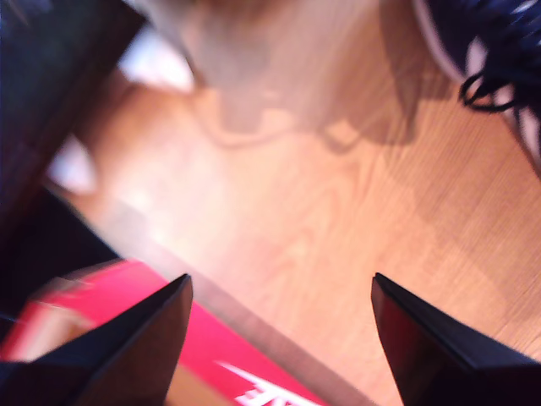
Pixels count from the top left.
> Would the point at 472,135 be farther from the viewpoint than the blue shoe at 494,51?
yep
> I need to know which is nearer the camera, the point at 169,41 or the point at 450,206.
the point at 450,206
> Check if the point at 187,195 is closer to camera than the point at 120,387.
nope
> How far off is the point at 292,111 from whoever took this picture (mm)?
approximately 321 mm
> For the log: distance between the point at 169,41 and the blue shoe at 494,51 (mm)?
approximately 257 mm
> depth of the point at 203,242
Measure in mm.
approximately 346 mm
